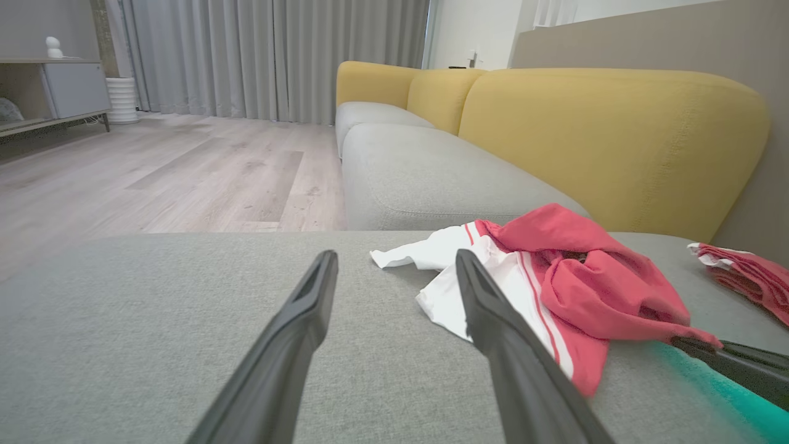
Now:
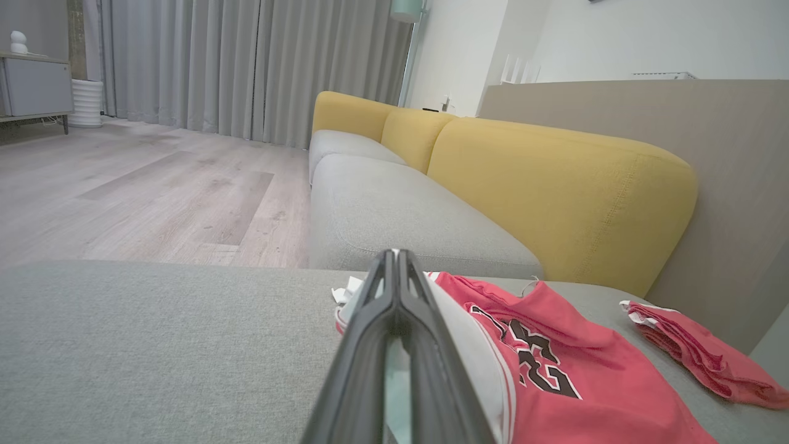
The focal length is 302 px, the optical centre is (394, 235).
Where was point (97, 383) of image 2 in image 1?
[169, 336]
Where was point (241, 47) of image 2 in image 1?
[258, 26]
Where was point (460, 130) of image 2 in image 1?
[492, 84]
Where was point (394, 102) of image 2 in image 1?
[418, 65]
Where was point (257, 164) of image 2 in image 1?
[287, 143]
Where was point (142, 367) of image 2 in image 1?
[208, 320]
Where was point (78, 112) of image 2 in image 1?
[116, 109]
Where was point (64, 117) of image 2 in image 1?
[104, 116]
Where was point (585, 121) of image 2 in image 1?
[634, 58]
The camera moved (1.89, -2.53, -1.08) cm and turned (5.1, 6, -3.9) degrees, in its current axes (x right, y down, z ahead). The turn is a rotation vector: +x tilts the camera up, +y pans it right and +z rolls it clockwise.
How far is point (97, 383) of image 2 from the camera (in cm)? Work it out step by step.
Match in image 1: (169, 336)
Lens distortion: too large to triangulate
Depth by eye ≈ 20.7 cm
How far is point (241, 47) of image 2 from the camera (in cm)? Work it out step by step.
Match in image 1: (258, 26)
Lens distortion: small
With the camera's turn undone = (258, 26) rotated by (-5.1, -6, 3.9) degrees = (241, 45)
Shift in y = 45 - 47 = -2 px, too small to triangulate
Depth by eye ≈ 292.1 cm
